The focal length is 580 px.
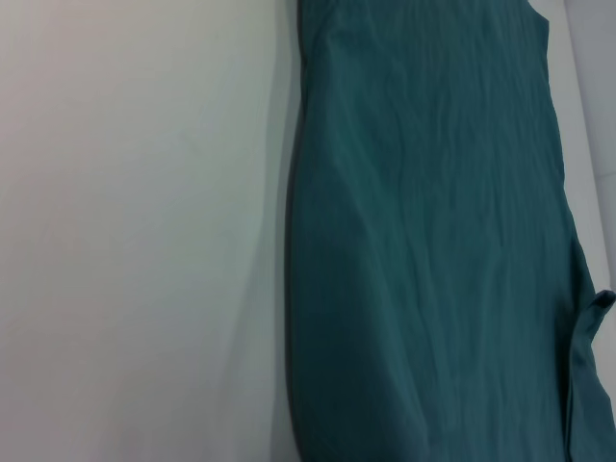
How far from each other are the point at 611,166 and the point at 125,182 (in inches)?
37.61

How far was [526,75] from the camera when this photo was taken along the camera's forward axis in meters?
0.63

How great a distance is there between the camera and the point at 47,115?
0.460 ft

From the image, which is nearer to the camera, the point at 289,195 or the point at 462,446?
the point at 289,195

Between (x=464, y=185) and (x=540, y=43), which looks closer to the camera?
(x=464, y=185)

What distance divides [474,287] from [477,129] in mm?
140

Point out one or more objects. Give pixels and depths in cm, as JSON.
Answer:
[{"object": "shirt", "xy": [433, 242], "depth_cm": 31.7}]

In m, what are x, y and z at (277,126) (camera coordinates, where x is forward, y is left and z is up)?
(0.222, 0.009, 0.041)

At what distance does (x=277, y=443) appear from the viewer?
0.604ft

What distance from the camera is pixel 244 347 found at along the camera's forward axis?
18.0cm

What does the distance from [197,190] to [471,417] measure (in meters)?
0.21

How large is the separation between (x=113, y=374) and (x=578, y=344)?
49.4 cm

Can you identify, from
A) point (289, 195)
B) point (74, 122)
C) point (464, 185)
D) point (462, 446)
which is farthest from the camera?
point (464, 185)

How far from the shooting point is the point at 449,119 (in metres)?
0.39

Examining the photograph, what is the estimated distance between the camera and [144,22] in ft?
0.57

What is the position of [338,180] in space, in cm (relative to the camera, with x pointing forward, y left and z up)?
(22.4, -1.4, 2.1)

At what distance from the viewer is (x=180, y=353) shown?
15.9 cm

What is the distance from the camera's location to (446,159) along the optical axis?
1.195ft
